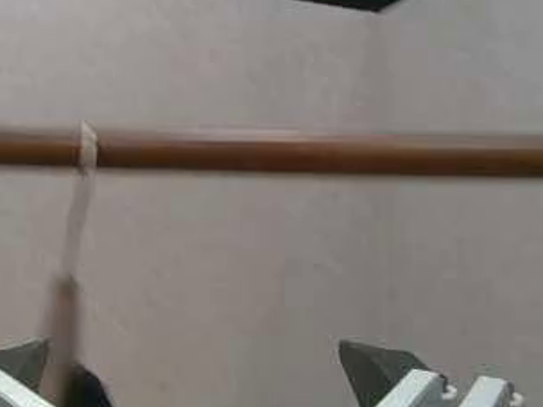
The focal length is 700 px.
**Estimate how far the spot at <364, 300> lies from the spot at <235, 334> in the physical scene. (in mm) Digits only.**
225

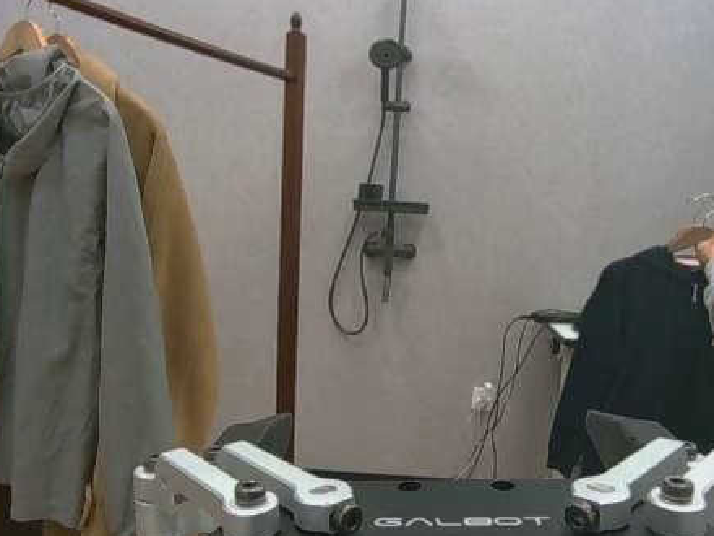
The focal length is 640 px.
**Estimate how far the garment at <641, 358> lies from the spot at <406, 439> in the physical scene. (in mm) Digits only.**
1133

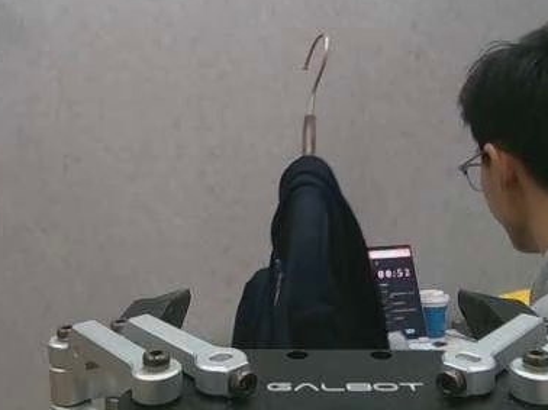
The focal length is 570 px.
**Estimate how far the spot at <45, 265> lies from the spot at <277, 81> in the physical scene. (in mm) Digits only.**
756

